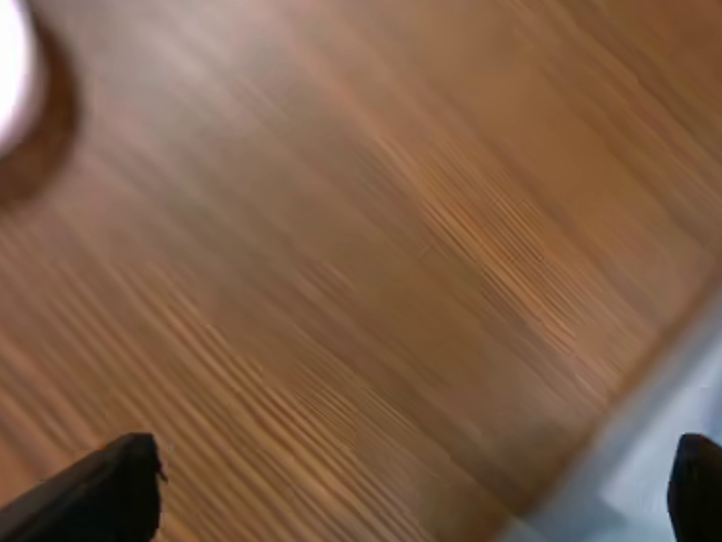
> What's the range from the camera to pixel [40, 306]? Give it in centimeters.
Its depth is about 33.3 cm.
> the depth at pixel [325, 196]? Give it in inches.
Its depth is about 13.3 in.
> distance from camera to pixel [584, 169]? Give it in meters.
The camera is 0.343 m from pixel [584, 169].
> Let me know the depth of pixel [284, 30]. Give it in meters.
0.329 m or so.
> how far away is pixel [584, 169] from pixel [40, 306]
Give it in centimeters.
About 29.4 cm.
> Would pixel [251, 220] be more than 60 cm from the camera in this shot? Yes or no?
No.
